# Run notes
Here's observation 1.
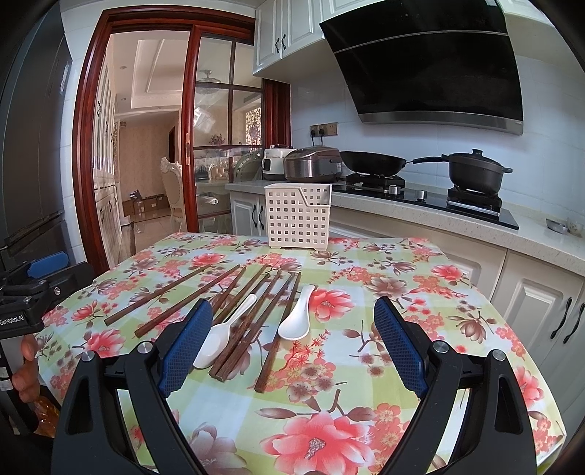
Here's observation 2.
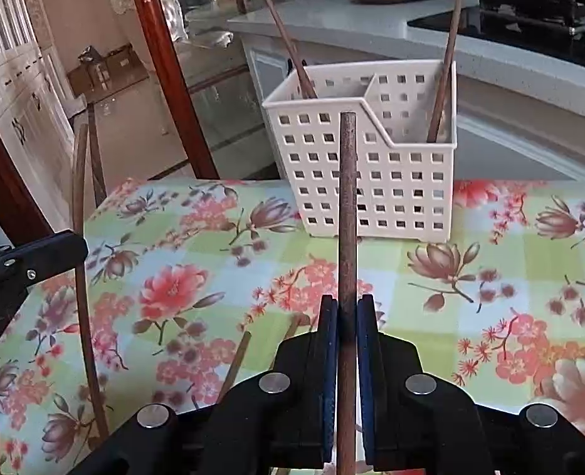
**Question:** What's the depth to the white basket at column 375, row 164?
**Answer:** Around 294 mm.

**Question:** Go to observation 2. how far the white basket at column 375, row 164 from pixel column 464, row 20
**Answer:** Around 486 mm.

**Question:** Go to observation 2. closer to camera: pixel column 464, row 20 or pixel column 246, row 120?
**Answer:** Pixel column 464, row 20.

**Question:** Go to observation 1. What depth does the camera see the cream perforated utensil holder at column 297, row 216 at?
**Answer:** Around 498 mm.

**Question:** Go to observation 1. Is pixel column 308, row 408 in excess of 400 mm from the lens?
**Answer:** No.

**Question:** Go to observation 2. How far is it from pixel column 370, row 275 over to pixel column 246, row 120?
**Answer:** Around 1354 mm.

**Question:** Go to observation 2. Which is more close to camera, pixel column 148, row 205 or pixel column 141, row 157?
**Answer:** Pixel column 148, row 205.

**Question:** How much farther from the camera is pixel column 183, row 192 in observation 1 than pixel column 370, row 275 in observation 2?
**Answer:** 1067 mm.

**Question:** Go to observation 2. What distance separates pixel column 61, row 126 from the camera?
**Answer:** Around 2733 mm.

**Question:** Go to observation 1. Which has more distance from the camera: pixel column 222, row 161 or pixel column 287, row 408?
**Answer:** Pixel column 222, row 161.

